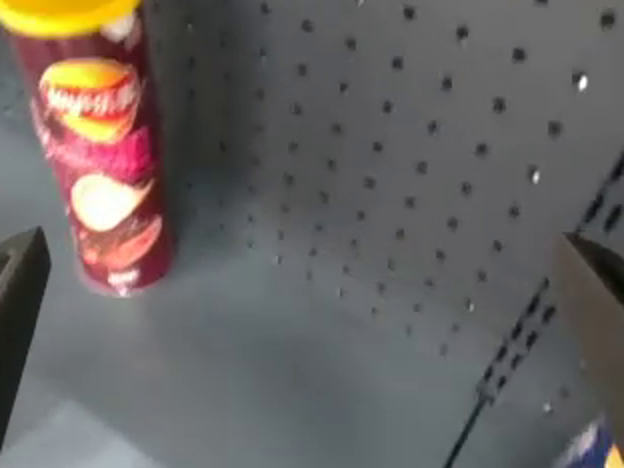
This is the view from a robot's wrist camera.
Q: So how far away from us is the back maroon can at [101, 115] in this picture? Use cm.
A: 34.3 centimetres
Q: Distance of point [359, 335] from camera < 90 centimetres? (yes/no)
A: yes
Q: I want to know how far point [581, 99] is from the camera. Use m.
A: 0.285 metres
